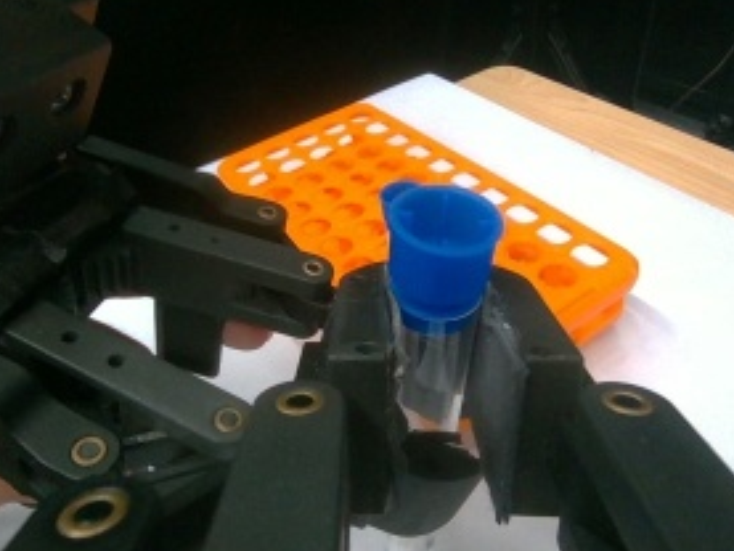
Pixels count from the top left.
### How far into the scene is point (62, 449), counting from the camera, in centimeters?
around 10 centimeters

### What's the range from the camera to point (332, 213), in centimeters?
around 33 centimeters

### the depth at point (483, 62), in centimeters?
around 155 centimeters

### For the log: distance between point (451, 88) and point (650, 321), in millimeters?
around 308 millimeters

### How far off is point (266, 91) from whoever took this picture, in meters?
around 1.13 meters

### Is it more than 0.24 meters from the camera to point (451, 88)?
yes

